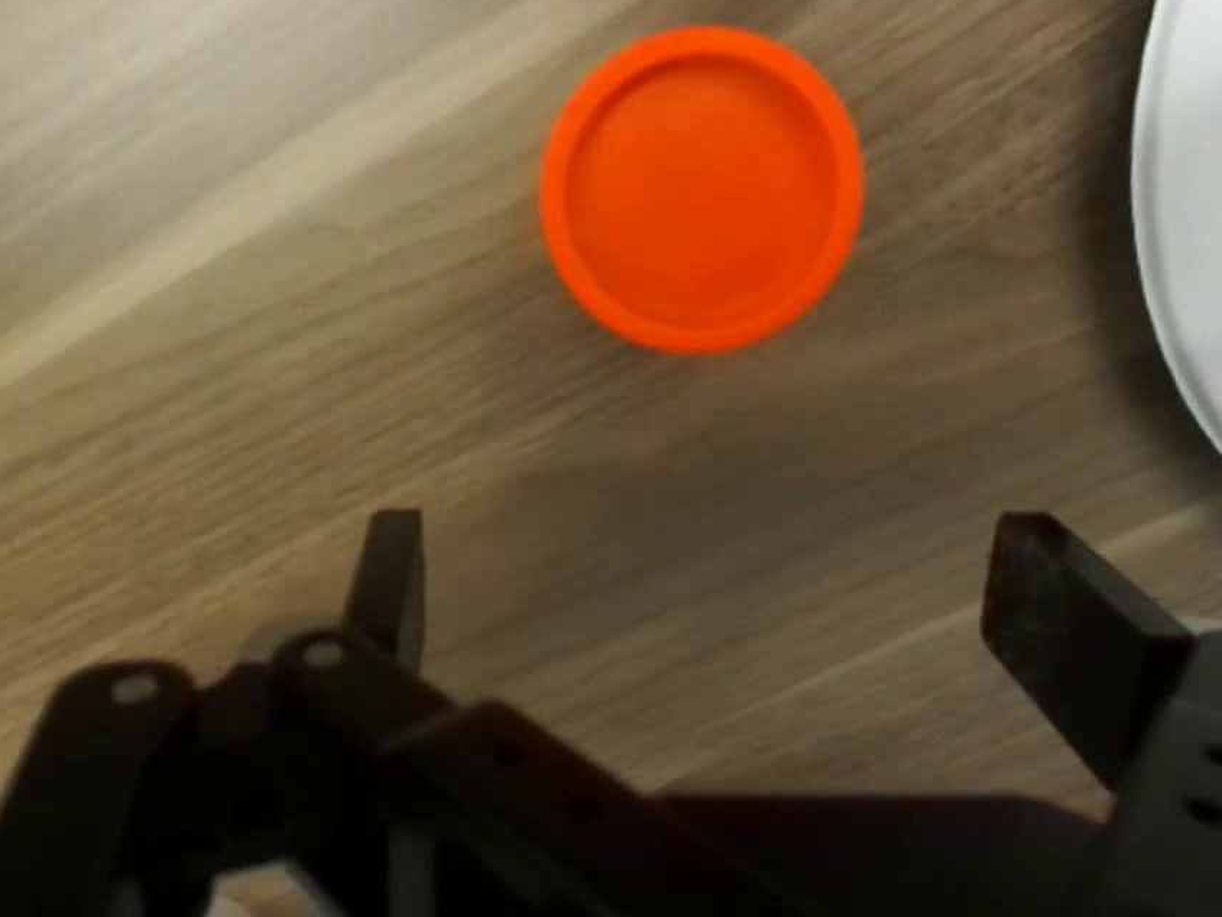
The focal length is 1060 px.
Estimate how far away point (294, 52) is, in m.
0.218
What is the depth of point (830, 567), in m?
0.243
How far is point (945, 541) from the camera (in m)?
0.239
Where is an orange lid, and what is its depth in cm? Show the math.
Pixel: (702, 193)
Edge pixels: (701, 26), (701, 353)
Size in the image = 353 - 26 = 327 px
True size ≈ 5.1 cm
Depth = focal length * true size / size in the image = 1060 * 5.1 / 327 = 16.5 cm
